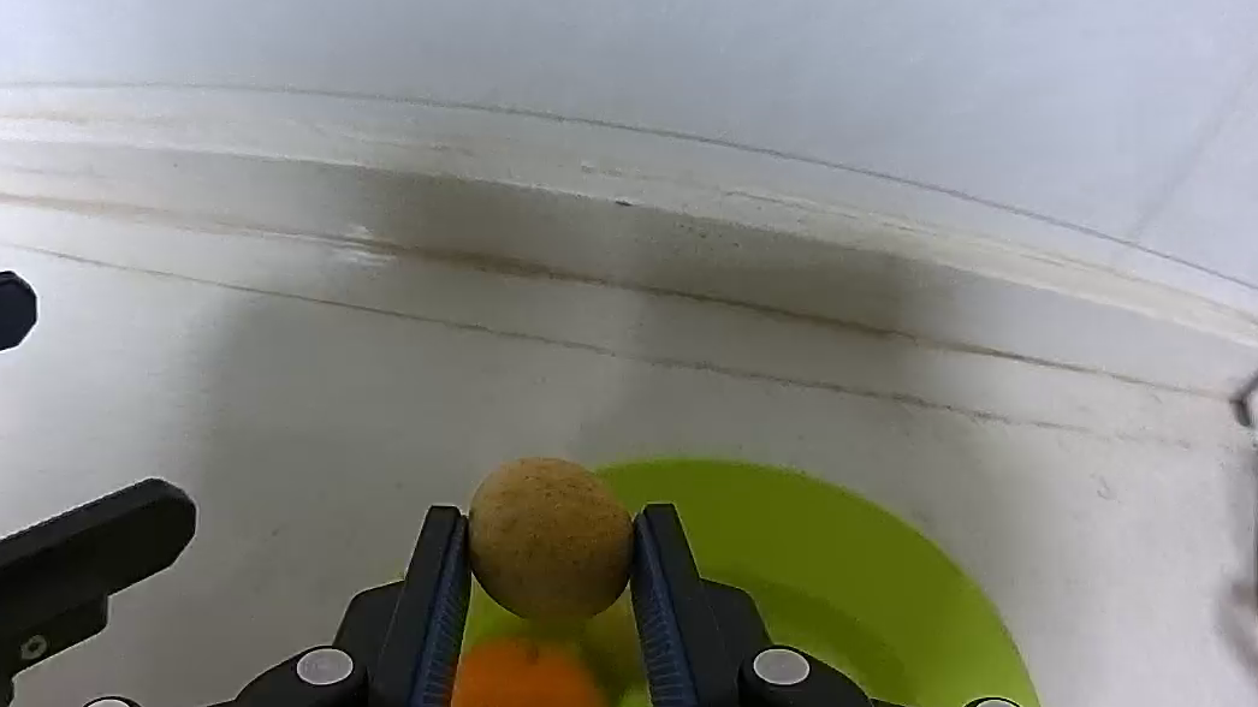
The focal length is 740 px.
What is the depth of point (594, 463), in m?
0.236
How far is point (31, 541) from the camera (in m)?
0.087
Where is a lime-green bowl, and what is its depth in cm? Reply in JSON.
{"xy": [842, 582], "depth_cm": 19.8}
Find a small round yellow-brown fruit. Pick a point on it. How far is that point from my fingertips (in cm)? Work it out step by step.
Where the fingertips would meet: at (555, 531), depth: about 12.9 cm
Small round yellow-brown fruit: at (549, 528), depth: about 10.7 cm
Forward = object depth - fingertip depth = 10.7 - 12.9 = -2.2 cm
Right of the fingertips: about -0.1 cm
Down from the fingertips: about -0.7 cm
Total distance = sqrt(forward^2 + right^2 + down^2) = sqrt((-2.2)^2 + (-0.1)^2 + (-0.7)^2) = 2.3 cm
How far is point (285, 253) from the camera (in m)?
0.280
